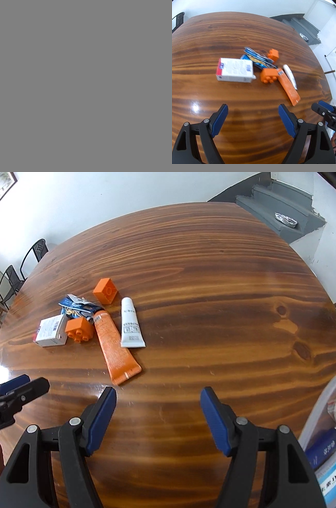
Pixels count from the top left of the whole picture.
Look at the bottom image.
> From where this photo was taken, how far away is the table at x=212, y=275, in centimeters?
About 22.9 centimetres.
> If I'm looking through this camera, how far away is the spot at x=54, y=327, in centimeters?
About 20.6 centimetres.
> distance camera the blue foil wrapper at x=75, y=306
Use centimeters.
About 21.5 centimetres.
